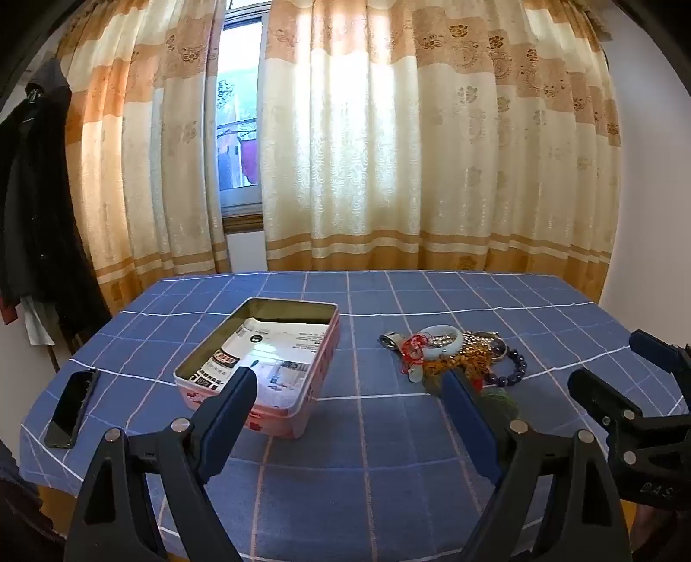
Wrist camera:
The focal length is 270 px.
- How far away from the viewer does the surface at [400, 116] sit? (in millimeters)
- around 741 millimetres
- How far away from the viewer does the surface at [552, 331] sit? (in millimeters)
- around 378 millimetres
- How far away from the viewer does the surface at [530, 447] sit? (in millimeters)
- around 55 millimetres
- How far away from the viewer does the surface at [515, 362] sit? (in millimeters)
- around 320 millimetres
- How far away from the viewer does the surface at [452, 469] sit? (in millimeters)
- around 189 millimetres
